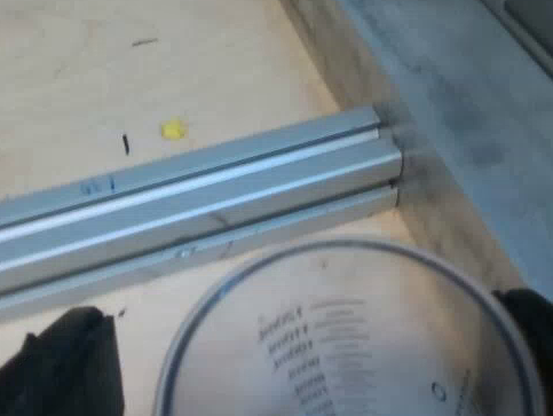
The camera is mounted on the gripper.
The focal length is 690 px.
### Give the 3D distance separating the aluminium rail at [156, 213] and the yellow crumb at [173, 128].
I get 7 centimeters.

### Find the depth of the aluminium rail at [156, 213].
23 centimeters, roughly.

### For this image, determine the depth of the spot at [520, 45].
Looks like 25 centimeters.

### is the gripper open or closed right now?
open, fingers wide apart

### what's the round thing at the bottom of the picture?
a clear container with printed markings

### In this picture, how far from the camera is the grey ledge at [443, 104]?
The grey ledge at [443, 104] sits about 23 centimeters away.

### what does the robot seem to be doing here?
handling a clear round container

